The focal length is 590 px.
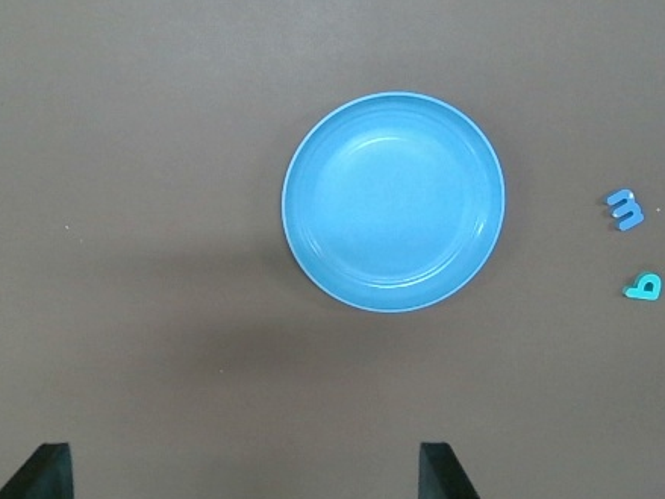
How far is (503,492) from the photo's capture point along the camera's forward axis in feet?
2.030

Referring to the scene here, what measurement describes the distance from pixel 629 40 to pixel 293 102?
30.2cm

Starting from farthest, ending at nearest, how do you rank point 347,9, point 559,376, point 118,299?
point 559,376
point 118,299
point 347,9

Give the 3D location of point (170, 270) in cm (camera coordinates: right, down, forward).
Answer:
(-15.3, 2.0, 54.5)

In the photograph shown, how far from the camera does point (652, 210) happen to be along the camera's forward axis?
568mm

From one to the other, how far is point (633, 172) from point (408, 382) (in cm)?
28.7

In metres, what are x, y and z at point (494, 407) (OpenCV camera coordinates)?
(0.159, 0.156, 0.598)

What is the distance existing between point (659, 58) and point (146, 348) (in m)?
0.541

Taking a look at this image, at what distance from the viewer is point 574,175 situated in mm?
555

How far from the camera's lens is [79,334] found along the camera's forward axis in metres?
0.552

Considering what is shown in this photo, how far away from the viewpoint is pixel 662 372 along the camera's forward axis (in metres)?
0.604

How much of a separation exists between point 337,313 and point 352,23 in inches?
10.41

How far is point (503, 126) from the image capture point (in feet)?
1.774

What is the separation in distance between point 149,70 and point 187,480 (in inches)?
15.89

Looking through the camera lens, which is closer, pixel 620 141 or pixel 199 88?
pixel 199 88

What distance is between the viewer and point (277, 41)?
50.9 centimetres

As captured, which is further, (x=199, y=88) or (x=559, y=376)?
(x=559, y=376)

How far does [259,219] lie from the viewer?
542 mm

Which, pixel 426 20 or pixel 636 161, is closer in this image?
pixel 426 20

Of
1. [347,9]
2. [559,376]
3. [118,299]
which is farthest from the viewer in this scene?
[559,376]

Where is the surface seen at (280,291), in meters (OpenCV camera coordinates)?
(-0.050, 0.040, 0.558)

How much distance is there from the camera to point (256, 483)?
23.56 inches

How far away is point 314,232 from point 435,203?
0.113 m
